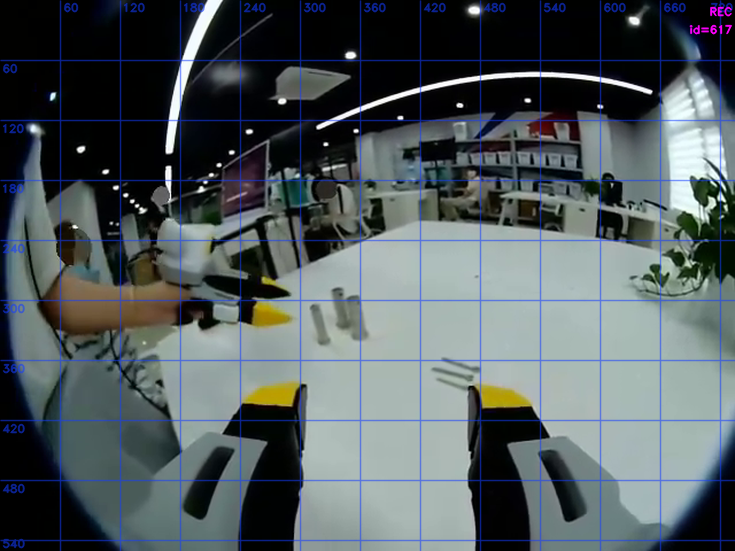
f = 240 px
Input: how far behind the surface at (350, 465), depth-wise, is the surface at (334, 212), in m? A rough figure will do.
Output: About 2.2m.
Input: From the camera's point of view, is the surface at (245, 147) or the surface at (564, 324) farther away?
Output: The surface at (245, 147).
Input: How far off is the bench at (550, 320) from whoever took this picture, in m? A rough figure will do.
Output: About 0.3m.
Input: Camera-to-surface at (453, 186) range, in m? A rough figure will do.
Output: About 4.7m.
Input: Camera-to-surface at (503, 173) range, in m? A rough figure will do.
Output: About 4.4m.
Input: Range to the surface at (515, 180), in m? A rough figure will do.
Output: About 4.2m.
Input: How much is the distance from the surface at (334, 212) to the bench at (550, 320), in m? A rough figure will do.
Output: About 2.3m.
